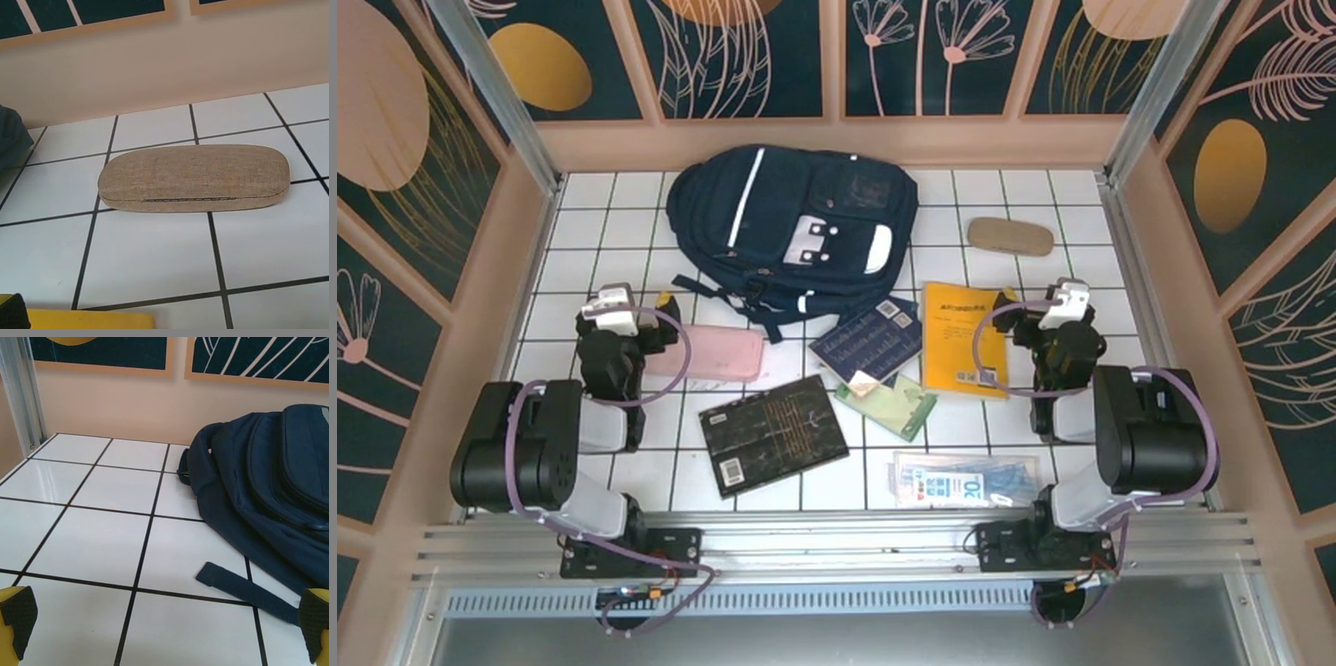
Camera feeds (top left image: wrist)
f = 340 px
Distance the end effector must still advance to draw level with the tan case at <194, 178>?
181 mm
